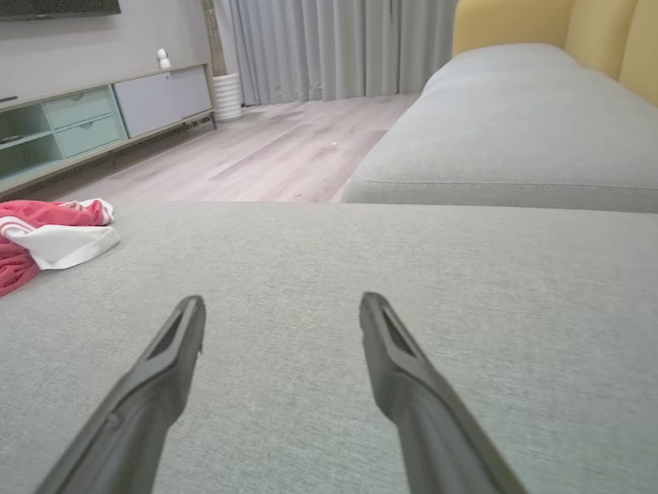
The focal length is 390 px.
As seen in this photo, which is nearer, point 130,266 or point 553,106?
point 130,266

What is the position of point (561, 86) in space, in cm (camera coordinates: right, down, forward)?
(56.9, -39.4, 104.2)

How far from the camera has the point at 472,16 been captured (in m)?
2.535

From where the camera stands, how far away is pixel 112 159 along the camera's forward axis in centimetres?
251.0

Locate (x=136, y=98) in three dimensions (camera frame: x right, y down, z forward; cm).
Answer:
(-120.7, -93.8, 234.2)

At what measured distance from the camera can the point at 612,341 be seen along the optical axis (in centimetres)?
22.6

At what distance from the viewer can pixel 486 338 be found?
23.3 centimetres

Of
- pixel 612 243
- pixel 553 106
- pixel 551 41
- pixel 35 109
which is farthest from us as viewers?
pixel 551 41

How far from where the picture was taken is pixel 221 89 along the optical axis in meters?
3.297

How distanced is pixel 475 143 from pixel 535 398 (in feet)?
1.822

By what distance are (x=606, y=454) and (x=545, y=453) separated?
0.025 m

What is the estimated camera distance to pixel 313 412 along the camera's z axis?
0.649ft

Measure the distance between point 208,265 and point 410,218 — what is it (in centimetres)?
20.7

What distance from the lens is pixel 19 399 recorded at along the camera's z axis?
8.75 inches

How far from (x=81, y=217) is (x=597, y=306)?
495mm

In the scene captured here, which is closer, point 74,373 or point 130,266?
point 74,373

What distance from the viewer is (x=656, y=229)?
349 mm

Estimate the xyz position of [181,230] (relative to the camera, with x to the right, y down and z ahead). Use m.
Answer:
(-0.169, -0.020, 0.427)

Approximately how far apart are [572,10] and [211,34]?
255.2cm

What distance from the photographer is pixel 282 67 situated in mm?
3938

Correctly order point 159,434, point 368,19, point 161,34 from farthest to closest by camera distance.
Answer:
point 368,19 → point 161,34 → point 159,434

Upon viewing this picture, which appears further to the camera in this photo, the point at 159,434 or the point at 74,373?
the point at 74,373

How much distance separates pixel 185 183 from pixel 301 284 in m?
1.817
